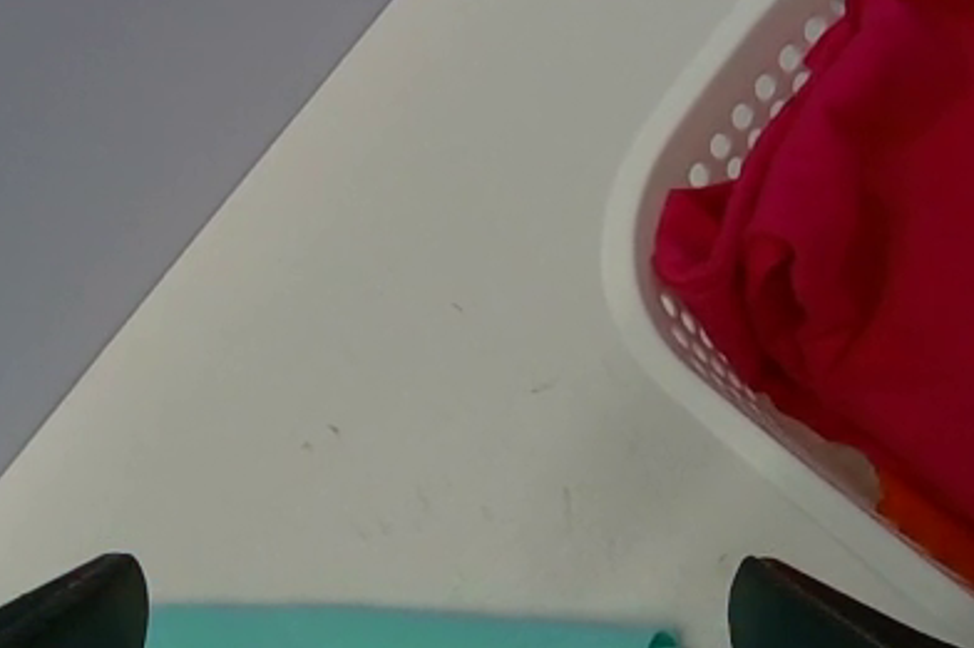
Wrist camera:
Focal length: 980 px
To move the crimson cloth located at (965, 259) away from the middle of the image, do I slide it right or left? right
Would tapping the crimson cloth located at (965, 259) from the right move it closer to the middle of the image? yes
